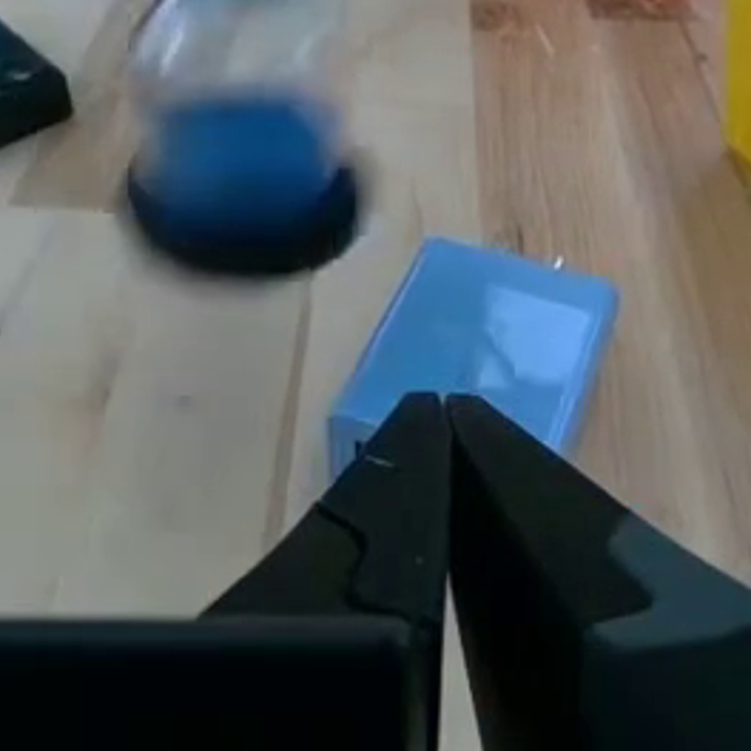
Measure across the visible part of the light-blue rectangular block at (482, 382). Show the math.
Real size ≈ 4.4 cm
Endpoints: (364, 350), (583, 410)
Apparent size = √((583 - 364)² + (410 - 350)²) = 227 px
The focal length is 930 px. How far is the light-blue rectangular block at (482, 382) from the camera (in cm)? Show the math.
Depth = focal length · real size / apparent size = 930 · 4.4 / 227 = 18.0 cm
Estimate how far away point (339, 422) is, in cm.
17.6
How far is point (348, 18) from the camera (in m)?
0.337
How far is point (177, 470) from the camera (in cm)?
19.6
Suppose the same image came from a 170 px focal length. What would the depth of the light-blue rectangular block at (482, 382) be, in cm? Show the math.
Depth = focal length · real size / apparent size = 170 · 4.4 / 227 = 3.3 cm
